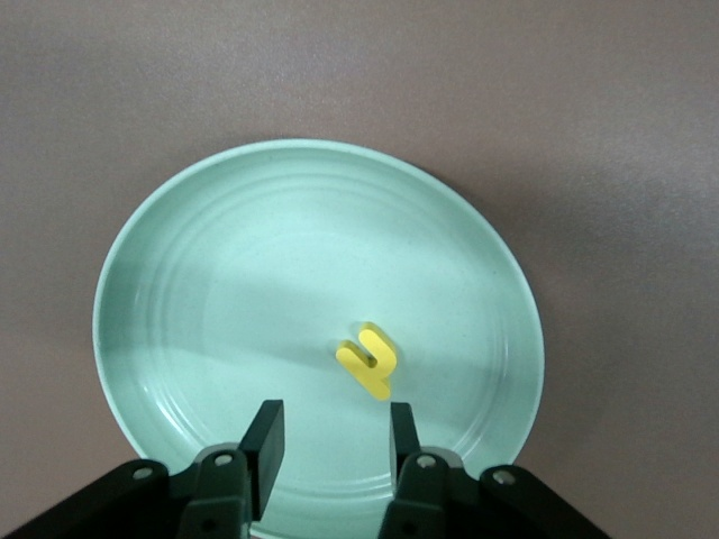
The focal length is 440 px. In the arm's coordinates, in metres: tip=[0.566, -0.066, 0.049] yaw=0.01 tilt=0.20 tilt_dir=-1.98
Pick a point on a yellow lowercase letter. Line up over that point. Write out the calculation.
Yellow lowercase letter: pixel (367, 359)
Going straight down, the gripper lands at: (350, 373)
Offset right in the image ≈ 0.008 m
Offset up in the image ≈ 0.008 m
Image right, in the arm's axes = (cos(yaw), sin(yaw)) = (cos(0.01), sin(0.01)) = (1.000, 0.010)
Image up, in the arm's axes = (-sin(yaw), cos(yaw)) = (-0.010, 1.000)
Move = offset right * image right + offset up * image up = 0.008 * (1.000, 0.010) + 0.008 * (-0.010, 1.000) = (0.008, 0.008) m
Target = tip + move = (0.566, -0.066) + (0.008, 0.008) = (0.574, -0.058) m
Length of the move = sqrt(0.008^2 + 0.008^2) = 0.011 m
Lined up before moving (within 0.02 m)? 0.011 < 0.02, so yes
